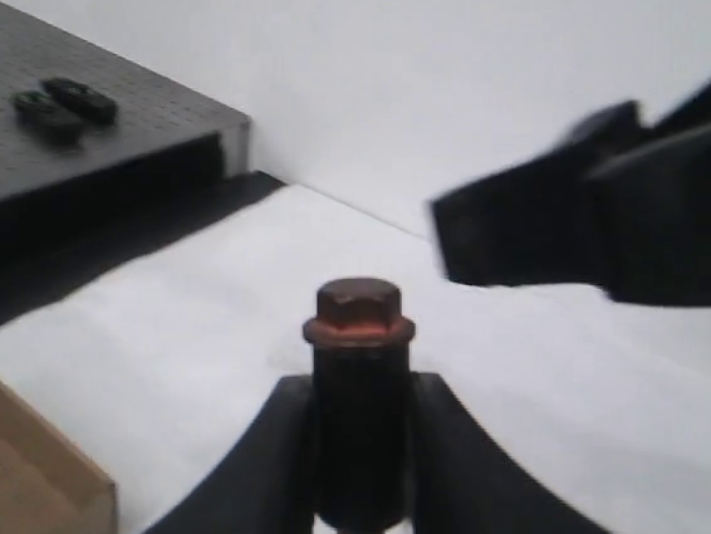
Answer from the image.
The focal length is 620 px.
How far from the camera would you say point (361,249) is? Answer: 72.7 centimeters
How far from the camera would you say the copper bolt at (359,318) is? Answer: 10.7 centimeters
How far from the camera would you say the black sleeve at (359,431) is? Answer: 10.6 centimeters
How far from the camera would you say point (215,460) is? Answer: 45.6 centimeters
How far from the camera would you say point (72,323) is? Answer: 53.4 centimeters
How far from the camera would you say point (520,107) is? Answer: 63.0 centimeters
